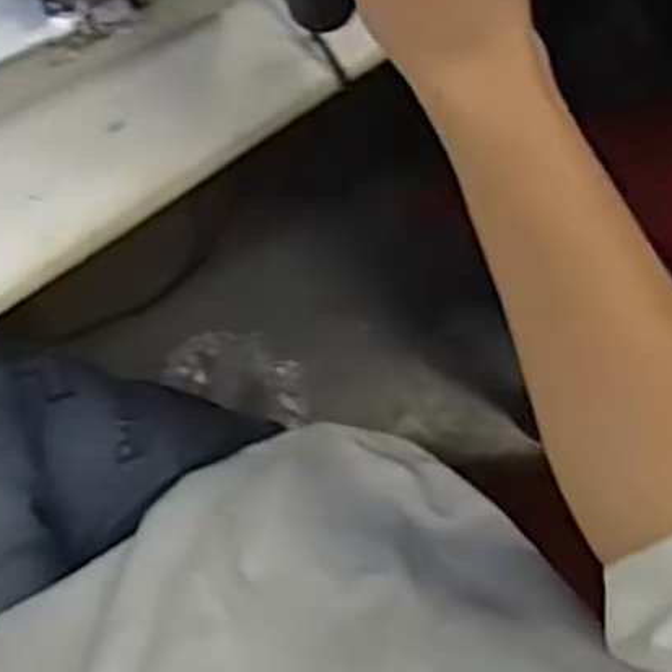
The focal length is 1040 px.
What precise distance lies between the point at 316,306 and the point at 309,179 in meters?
0.15

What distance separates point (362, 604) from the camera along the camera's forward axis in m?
0.48

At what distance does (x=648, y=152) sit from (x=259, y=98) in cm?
50.0

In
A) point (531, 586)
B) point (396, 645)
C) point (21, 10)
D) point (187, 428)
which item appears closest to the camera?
point (21, 10)

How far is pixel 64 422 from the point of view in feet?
1.81

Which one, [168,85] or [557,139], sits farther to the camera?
[168,85]

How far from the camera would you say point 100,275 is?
1094 mm

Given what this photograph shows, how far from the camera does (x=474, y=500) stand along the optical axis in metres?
0.60

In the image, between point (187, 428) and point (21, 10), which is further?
point (187, 428)

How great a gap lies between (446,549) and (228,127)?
0.26 m

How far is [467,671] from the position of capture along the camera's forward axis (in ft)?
1.39

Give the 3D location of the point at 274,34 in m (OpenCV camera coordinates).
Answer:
(-0.025, -0.118, 0.404)

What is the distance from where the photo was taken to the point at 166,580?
0.47m

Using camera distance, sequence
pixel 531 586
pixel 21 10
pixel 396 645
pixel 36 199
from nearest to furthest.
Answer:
pixel 21 10 → pixel 36 199 → pixel 396 645 → pixel 531 586

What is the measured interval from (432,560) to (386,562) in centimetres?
2.9

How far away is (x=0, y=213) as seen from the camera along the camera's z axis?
0.38m

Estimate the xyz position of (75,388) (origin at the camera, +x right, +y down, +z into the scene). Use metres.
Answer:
(-0.146, 0.029, 0.568)

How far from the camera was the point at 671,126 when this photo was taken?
2.649ft

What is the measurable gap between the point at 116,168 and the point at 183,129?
0.03 metres

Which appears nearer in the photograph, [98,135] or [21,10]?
[21,10]

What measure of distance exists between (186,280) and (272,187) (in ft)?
0.46

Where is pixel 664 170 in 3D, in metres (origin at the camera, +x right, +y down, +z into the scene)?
(0.242, -0.127, 0.832)

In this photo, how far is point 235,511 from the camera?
509 mm
